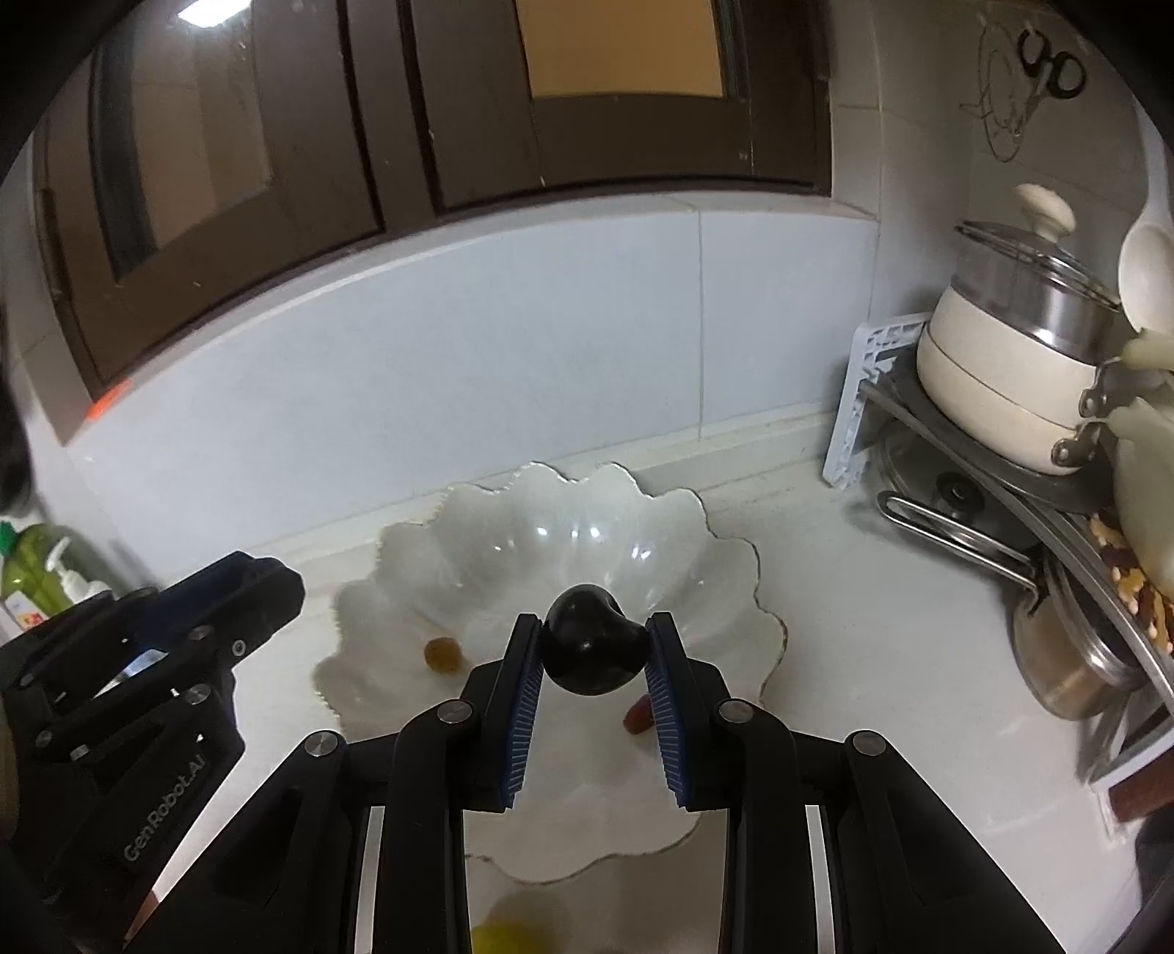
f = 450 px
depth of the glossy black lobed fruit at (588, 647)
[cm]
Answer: 10.8 cm
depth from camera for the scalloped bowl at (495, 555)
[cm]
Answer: 34.7 cm
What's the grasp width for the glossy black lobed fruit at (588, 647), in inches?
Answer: 1.1 in
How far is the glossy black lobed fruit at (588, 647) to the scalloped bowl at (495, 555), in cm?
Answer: 25.1 cm
